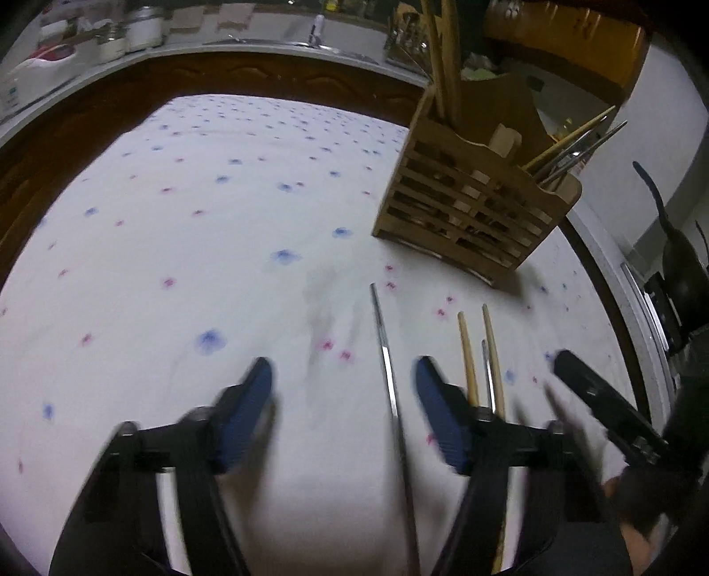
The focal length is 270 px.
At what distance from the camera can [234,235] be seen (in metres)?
0.20

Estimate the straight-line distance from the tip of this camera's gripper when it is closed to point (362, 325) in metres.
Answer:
0.05

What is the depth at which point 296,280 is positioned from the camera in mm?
188

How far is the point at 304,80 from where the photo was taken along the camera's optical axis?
897 mm

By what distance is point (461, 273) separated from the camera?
24.1 cm

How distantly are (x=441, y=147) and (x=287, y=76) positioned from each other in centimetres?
111.3

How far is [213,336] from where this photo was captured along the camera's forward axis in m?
0.15

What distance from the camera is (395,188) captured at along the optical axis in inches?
7.85

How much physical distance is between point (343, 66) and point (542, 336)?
1176 millimetres

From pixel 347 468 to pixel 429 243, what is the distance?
7.42 inches

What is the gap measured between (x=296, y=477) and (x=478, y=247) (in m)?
0.23

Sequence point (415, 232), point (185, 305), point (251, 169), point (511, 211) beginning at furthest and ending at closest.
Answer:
point (251, 169), point (415, 232), point (511, 211), point (185, 305)

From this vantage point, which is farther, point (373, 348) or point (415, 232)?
point (415, 232)

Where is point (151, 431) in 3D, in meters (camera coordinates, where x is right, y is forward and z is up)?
(-0.060, 0.062, -0.044)

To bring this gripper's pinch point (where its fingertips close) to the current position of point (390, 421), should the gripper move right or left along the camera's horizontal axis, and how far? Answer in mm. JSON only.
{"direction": "right", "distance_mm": 29}

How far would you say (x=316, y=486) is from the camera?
0.378 feet

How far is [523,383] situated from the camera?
0.18m

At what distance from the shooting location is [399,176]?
0.19 meters

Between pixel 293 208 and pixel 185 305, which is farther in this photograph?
pixel 293 208

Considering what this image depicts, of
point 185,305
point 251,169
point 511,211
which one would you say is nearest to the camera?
point 185,305

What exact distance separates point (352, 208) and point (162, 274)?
0.581ft

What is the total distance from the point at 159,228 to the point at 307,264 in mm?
126

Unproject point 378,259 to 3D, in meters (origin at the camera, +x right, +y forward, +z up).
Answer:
(0.030, 0.221, 0.026)

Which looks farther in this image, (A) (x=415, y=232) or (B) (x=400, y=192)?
(A) (x=415, y=232)

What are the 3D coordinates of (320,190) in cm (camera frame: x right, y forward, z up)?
(-2.1, 25.7, 9.9)

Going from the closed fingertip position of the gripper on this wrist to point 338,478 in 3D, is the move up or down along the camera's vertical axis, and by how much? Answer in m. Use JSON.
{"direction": "down", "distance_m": 0.064}

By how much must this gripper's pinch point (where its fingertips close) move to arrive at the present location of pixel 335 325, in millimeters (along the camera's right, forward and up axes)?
(-3, 45, 12)
